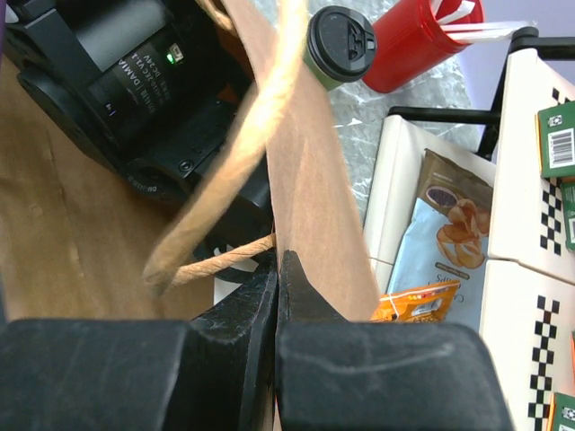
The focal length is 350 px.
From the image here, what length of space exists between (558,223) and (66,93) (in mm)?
438

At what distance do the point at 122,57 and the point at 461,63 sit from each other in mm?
708

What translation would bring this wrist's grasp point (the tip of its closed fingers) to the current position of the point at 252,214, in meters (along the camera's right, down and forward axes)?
(-0.013, -0.018, 0.012)

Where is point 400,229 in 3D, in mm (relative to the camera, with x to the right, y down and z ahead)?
(159, 24, 529)

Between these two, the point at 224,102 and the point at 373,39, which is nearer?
the point at 224,102

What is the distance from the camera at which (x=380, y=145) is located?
0.557 meters

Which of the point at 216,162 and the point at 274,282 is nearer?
the point at 274,282

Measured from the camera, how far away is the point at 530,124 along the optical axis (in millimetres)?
362

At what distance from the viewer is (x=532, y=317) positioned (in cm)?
33.2

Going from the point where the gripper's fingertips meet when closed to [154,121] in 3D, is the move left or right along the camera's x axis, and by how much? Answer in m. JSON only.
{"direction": "left", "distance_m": 0.060}

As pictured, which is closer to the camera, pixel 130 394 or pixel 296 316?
pixel 130 394

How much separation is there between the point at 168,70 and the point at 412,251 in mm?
449

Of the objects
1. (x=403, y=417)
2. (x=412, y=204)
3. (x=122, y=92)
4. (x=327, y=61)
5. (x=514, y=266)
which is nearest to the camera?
(x=403, y=417)

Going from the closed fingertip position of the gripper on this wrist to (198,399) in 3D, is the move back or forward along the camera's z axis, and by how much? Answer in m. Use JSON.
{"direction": "back", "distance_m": 0.110}

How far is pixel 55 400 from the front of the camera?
0.098 ft

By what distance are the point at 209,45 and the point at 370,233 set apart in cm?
39.8

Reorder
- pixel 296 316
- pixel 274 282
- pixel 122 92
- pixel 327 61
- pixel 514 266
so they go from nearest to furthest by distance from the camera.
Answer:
pixel 296 316 < pixel 274 282 < pixel 122 92 < pixel 514 266 < pixel 327 61

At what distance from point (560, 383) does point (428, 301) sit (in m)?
0.156

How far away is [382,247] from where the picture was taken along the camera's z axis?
513 mm

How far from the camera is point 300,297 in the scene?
0.305 ft

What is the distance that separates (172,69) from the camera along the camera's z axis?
0.505 feet

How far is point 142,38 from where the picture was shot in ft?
0.457

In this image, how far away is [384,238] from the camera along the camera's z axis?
0.517 m

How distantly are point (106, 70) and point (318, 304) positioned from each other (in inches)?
4.70

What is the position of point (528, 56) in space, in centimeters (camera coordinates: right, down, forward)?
(25.0, -16.8, 37.3)

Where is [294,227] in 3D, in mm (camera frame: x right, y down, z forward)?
(0, 6, 161)

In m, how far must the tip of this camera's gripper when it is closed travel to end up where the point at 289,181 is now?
0.035
